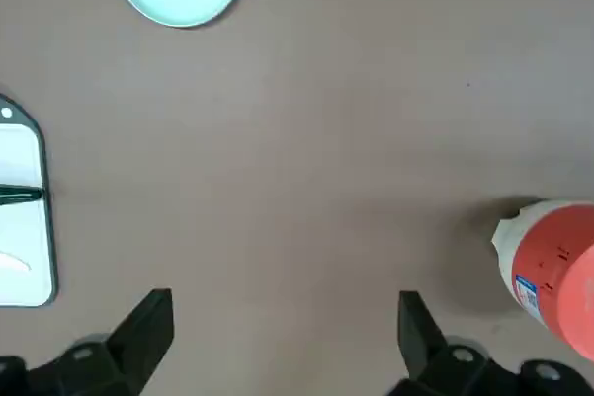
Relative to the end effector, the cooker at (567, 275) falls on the right.
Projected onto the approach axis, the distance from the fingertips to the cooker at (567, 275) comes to 25.9 cm.
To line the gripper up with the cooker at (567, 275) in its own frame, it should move 29.1 cm to the right and 9.6 cm down.
